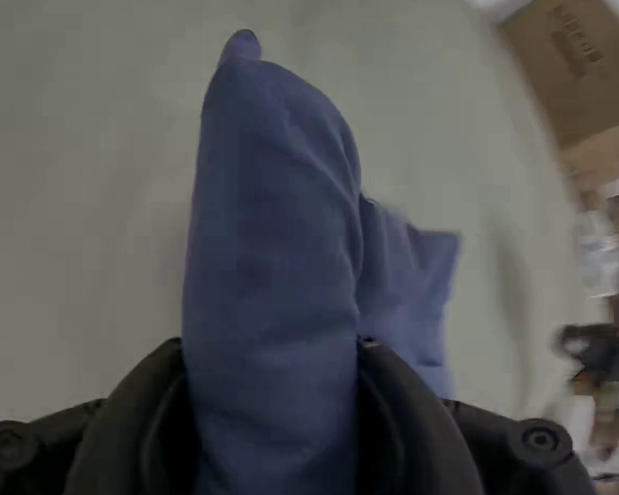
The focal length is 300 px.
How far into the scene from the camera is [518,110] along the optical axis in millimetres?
495

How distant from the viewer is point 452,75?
0.360m

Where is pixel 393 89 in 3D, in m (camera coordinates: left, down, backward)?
(-0.090, -0.157, -0.274)

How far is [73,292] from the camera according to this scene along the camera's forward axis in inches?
4.88

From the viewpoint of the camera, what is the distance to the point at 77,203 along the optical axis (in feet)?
0.429

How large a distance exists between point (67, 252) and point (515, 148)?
575 millimetres

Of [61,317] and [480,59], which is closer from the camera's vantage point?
[61,317]

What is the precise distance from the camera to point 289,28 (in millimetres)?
226

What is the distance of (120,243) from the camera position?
14.0 cm

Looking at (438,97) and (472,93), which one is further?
(472,93)

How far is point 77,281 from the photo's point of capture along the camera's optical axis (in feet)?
0.413

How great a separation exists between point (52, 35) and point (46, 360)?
21.7 centimetres

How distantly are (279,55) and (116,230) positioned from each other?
0.602 feet

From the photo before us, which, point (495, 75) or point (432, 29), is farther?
point (495, 75)

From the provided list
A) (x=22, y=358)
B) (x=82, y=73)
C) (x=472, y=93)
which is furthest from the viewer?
(x=472, y=93)

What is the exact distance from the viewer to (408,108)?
27.7 cm

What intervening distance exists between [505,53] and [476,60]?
0.343 metres

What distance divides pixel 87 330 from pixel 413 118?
31.5 centimetres

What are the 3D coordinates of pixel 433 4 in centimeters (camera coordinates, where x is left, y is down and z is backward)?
(-26.6, -46.3, -44.1)

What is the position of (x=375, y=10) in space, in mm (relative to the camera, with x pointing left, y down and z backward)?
(-97, -302, -310)

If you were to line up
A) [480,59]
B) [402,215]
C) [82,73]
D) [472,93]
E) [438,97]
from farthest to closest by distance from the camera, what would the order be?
1. [480,59]
2. [472,93]
3. [438,97]
4. [402,215]
5. [82,73]

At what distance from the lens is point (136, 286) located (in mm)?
141
